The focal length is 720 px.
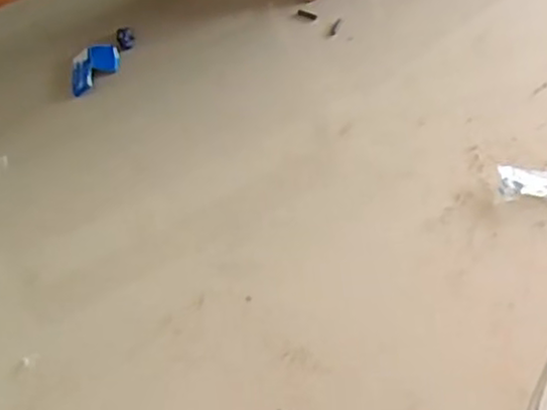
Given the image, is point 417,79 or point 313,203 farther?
point 417,79

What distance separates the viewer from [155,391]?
48.91 inches

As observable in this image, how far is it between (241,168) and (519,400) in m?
0.831

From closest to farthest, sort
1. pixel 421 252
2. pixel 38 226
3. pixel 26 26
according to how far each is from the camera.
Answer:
pixel 421 252 → pixel 38 226 → pixel 26 26

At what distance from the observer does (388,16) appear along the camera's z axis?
1802 millimetres

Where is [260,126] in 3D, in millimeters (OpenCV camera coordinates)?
(-31, -189, 1726)

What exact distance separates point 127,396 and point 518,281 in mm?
716

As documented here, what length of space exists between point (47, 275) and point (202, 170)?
426 millimetres

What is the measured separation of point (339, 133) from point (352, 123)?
3.9 centimetres

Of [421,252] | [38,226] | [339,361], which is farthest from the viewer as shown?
[38,226]

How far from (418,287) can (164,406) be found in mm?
496

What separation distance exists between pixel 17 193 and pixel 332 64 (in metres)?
0.791

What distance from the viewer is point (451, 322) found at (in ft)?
4.138

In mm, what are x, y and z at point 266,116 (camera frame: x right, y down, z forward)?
(-17, -214, 1732)

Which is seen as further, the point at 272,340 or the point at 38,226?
the point at 38,226

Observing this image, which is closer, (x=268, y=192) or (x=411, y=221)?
(x=411, y=221)

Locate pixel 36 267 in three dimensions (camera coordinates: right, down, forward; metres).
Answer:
(-0.527, 0.139, 1.610)

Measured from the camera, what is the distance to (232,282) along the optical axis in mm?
1373

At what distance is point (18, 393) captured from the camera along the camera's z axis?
4.210 ft

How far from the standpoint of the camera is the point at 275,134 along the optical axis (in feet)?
5.655

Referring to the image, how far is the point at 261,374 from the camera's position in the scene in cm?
123.9

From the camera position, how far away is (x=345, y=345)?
1256mm

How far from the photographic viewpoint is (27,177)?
1653mm
